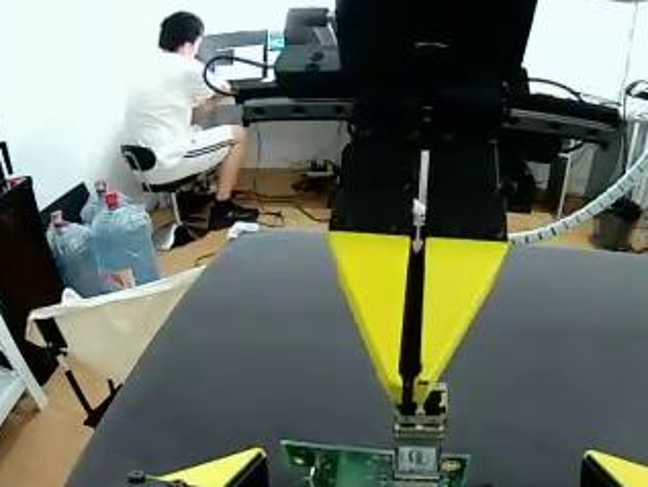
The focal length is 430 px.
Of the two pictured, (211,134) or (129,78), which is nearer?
(211,134)

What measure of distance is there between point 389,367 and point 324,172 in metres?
2.85

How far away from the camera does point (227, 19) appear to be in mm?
2796

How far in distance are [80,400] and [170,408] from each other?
623 millimetres

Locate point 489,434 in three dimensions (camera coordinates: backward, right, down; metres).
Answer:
(-0.290, 0.124, 0.148)

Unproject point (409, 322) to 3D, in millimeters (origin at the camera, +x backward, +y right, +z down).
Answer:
(-106, 22, 20)

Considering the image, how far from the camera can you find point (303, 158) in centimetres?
294.1

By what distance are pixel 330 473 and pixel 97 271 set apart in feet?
6.29

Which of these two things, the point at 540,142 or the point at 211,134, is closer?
the point at 540,142

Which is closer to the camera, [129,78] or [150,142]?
[150,142]

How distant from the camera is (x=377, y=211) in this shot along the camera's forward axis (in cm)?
11.8

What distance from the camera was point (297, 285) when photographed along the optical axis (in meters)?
0.49

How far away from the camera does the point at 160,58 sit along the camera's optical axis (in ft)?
6.28

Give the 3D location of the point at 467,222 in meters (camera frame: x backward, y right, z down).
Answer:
(-0.112, 0.038, -0.006)

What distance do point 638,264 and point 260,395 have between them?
0.52 metres

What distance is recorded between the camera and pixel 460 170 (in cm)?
12.4

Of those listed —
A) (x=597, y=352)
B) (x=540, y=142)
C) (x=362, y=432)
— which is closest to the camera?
(x=540, y=142)

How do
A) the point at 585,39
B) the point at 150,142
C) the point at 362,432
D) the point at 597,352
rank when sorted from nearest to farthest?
the point at 362,432, the point at 597,352, the point at 150,142, the point at 585,39

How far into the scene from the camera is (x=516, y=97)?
136mm

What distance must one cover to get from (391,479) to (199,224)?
2.51 metres

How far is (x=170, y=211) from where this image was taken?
2.59 meters

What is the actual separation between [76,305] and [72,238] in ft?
3.69

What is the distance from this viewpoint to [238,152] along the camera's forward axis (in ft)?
7.62
